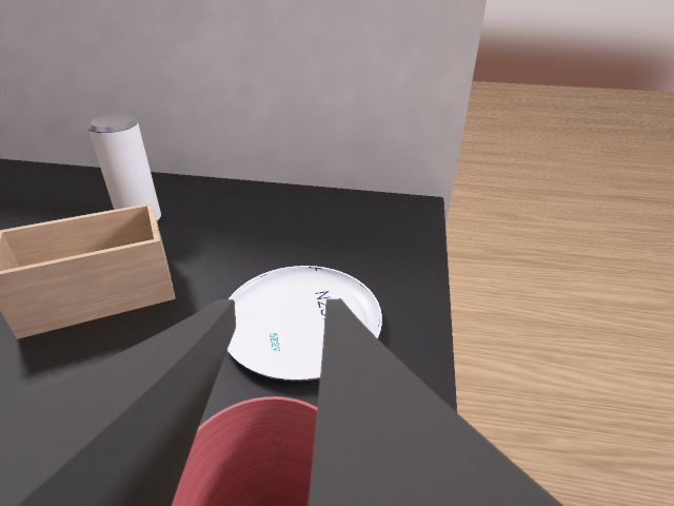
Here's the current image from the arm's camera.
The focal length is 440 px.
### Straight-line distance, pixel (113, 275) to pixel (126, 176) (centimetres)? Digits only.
15.8

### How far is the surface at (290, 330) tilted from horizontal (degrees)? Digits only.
0

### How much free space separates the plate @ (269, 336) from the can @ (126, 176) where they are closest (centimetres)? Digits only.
19.0

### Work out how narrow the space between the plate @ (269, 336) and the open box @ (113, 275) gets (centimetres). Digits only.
6.1

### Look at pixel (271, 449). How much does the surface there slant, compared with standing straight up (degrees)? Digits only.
6

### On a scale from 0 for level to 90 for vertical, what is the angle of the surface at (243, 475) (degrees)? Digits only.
84

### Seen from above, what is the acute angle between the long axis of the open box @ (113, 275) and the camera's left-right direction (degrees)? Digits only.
24

